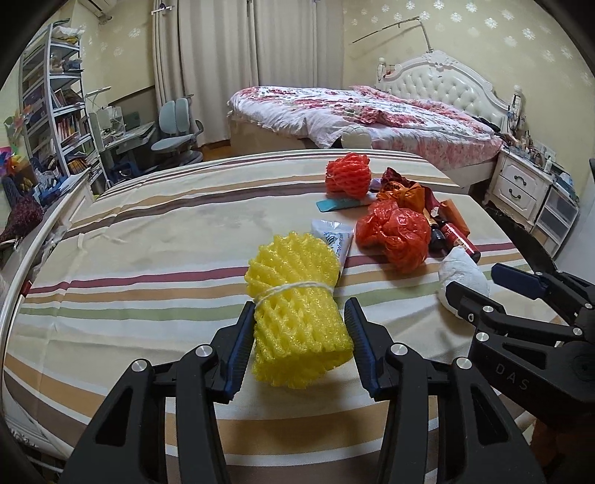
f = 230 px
> Please report the distance between the lens and the striped table at <149, 245>. Report lengths in m. Return JSON.
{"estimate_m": 0.226}
> Please report the distance between the lens and pixel <351, 337>. Report lengths in m. Return JSON.
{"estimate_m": 0.096}
> Please report the distance between the lens and pixel <413, 111>. Report lengths in m. Return JSON.
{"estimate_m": 1.085}
> Please report the distance between the lens and pixel <203, 152>. Report lengths in m. Return JSON.
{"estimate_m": 2.430}
> Please report the distance between the lens and pixel <216, 311>. Report lengths in m. Return JSON.
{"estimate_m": 0.164}
